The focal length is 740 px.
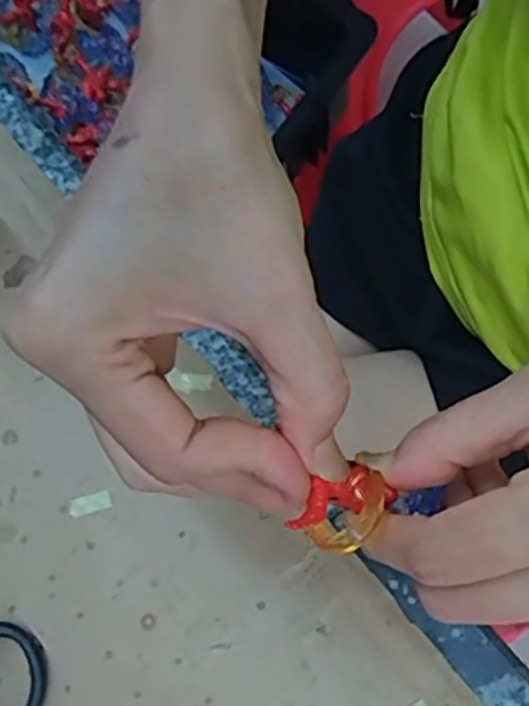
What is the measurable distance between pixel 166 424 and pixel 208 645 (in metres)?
0.147

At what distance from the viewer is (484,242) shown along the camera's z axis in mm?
382

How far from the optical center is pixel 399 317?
449 millimetres

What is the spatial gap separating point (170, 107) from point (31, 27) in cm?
60.9

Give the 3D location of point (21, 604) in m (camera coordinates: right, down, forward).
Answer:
(-0.098, 0.105, 0.311)

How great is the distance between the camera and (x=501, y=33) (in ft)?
1.291

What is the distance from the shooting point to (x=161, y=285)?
18.1 centimetres

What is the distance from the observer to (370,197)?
0.476 meters

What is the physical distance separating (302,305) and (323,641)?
0.535 ft

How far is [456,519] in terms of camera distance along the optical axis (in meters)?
0.173

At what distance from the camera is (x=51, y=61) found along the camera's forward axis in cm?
73.8

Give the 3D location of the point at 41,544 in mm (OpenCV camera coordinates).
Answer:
(-91, 82, 319)

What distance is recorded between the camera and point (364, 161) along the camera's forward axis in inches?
19.63

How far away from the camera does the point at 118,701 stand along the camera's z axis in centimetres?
29.2

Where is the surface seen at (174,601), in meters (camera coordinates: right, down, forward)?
(-0.035, 0.103, 0.302)
